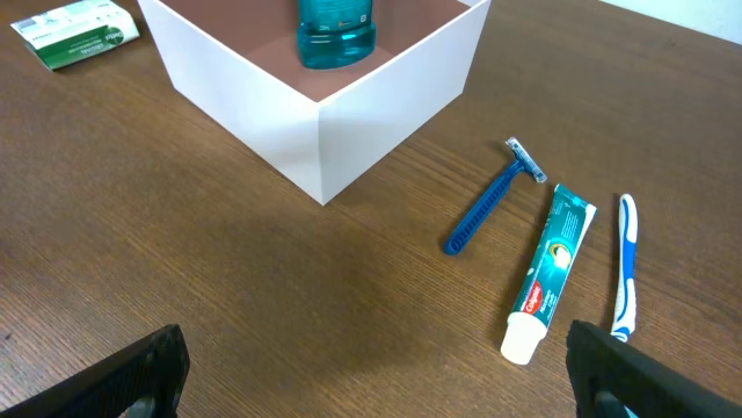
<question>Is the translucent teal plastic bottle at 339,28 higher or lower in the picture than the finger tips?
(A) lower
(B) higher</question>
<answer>(B)</answer>
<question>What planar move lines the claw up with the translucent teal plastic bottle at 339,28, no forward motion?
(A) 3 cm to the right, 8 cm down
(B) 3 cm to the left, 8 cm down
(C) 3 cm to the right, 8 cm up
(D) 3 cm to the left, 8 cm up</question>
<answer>(D)</answer>
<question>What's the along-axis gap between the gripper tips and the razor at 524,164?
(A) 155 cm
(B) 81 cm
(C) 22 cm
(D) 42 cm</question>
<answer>(C)</answer>
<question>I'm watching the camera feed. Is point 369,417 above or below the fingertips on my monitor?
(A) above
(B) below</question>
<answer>(B)</answer>
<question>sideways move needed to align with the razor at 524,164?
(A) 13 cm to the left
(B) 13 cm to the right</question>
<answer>(B)</answer>
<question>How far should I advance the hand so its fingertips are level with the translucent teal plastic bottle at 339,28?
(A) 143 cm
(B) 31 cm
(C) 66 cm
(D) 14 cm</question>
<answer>(B)</answer>
